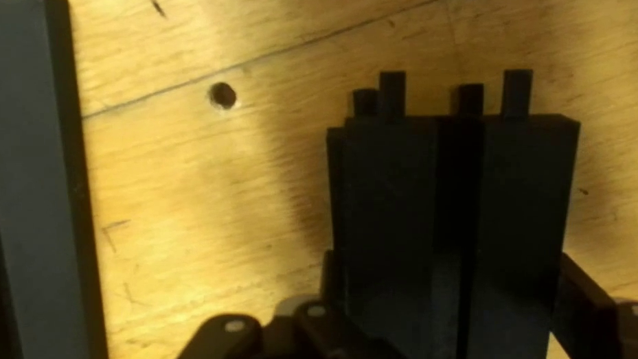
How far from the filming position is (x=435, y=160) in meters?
0.139

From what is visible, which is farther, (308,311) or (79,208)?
(79,208)

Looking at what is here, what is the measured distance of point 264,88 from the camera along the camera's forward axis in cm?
17.6

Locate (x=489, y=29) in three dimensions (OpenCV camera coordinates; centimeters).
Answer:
(5.6, -4.9, 16.5)

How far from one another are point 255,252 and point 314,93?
6.5 centimetres

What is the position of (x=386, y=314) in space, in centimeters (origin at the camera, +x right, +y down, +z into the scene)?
(2.1, 4.2, 15.2)

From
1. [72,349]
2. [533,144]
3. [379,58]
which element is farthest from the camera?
[72,349]

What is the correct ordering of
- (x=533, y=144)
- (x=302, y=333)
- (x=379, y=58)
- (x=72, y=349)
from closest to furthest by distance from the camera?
(x=302, y=333) < (x=533, y=144) < (x=379, y=58) < (x=72, y=349)

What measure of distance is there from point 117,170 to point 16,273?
5.1 centimetres

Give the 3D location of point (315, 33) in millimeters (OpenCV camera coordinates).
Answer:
(-1, -48, 169)

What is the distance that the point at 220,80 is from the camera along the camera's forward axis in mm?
176

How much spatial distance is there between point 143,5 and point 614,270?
194mm

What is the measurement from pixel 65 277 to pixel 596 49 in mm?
200

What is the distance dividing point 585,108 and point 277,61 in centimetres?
10.7

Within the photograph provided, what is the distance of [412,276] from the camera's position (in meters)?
0.148

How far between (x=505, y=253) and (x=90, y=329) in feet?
0.510

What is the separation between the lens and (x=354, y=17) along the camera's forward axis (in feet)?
0.547

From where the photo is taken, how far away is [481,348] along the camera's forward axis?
153mm

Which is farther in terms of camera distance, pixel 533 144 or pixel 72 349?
pixel 72 349

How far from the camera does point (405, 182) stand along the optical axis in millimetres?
142

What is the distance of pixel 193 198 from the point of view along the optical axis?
0.189 metres

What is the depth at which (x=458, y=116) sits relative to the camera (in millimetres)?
157

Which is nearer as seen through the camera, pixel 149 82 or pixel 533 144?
pixel 533 144
